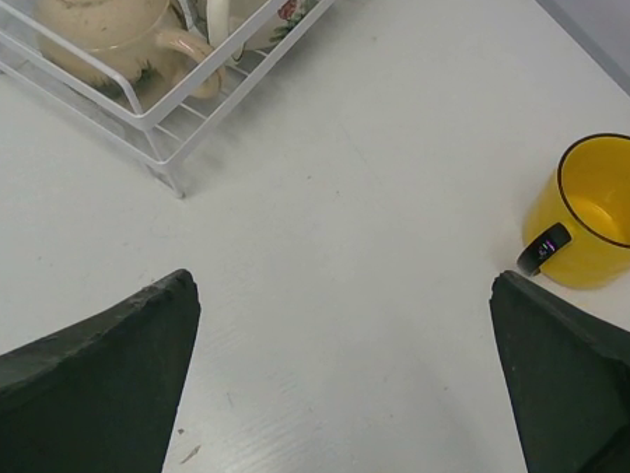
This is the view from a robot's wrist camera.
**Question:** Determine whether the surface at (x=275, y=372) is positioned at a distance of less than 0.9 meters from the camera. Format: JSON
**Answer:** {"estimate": true}

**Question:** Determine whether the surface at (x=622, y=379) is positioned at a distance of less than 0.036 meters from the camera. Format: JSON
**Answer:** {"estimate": false}

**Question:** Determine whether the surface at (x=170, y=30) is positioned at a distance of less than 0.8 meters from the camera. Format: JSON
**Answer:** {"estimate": true}

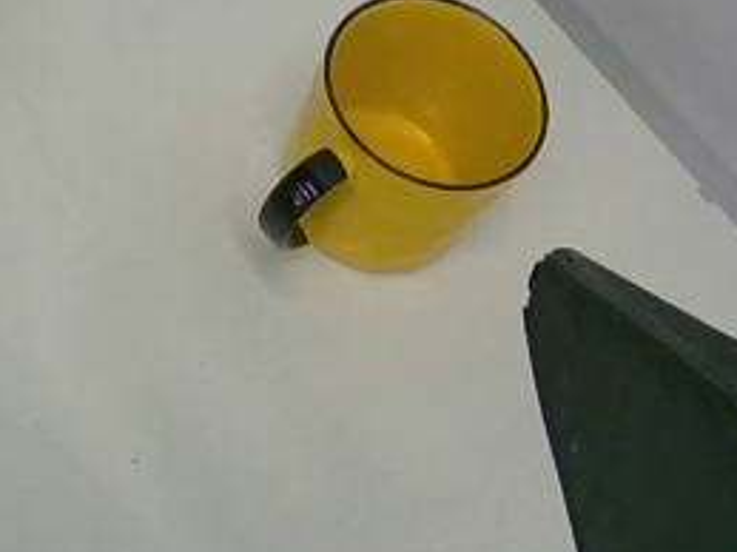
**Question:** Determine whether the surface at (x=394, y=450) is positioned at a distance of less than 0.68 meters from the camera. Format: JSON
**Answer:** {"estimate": true}

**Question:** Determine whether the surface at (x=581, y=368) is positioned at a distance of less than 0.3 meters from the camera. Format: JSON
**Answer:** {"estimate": true}

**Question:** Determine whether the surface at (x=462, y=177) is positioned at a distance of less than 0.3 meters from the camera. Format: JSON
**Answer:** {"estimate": false}

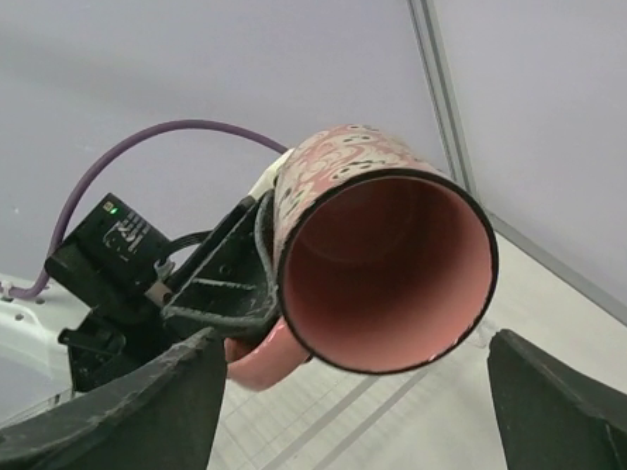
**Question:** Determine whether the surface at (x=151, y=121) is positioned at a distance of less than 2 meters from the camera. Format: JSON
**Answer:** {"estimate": true}

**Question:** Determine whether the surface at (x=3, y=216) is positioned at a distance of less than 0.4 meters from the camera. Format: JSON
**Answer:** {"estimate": false}

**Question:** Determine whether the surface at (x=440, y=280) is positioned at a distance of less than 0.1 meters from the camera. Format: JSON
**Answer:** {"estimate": false}

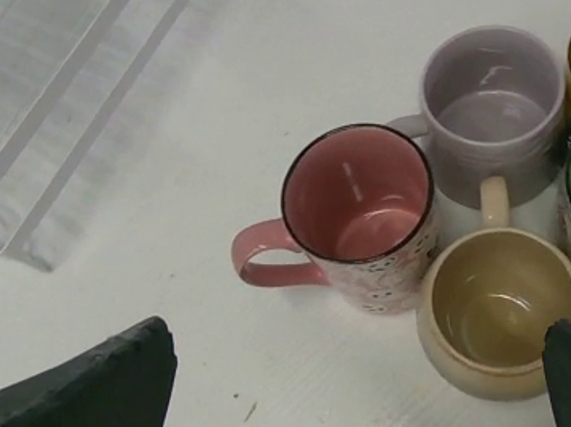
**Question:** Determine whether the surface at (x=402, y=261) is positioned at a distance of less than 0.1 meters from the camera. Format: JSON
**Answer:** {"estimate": false}

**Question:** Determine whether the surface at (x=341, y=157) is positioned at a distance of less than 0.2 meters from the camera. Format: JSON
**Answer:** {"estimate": false}

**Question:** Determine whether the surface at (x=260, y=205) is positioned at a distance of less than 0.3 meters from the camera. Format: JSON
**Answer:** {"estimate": false}

